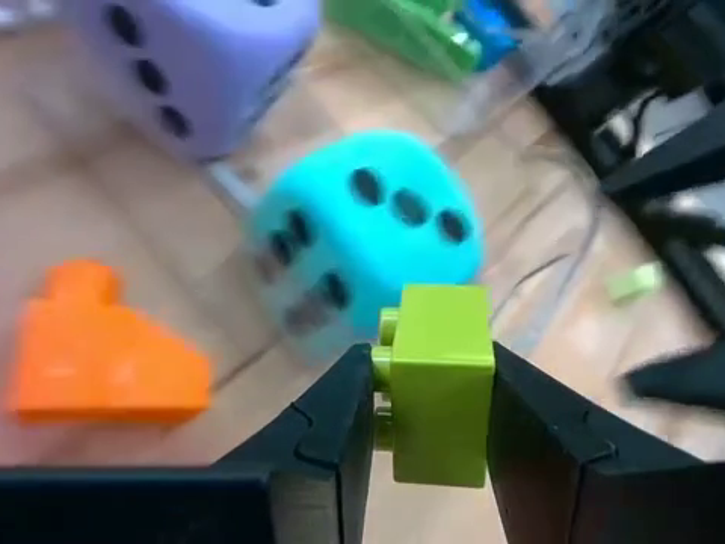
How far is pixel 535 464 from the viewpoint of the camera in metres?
0.07

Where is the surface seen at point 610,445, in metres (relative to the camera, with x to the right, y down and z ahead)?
(0.031, 0.022, 0.060)

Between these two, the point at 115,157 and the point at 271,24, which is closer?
the point at 271,24

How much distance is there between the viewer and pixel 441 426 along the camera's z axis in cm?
9.3

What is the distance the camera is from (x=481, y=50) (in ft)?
1.34

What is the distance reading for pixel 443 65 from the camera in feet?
1.28

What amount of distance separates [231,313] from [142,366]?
61mm

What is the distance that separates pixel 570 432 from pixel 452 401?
0.03 meters

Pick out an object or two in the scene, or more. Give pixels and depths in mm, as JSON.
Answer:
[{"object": "lime green brick", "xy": [437, 340], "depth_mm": 94}, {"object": "orange brick", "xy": [98, 355], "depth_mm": 176}]

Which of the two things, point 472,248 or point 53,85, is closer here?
point 472,248

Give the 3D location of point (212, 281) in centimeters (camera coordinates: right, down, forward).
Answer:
(-7.3, 0.5, 23.9)

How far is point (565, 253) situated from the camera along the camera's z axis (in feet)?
1.31

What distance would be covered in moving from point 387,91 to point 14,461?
12.23 inches

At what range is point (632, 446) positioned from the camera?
0.06m

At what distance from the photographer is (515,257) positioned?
0.36 meters

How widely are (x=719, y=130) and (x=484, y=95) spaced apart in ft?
1.07

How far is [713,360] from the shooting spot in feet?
0.51
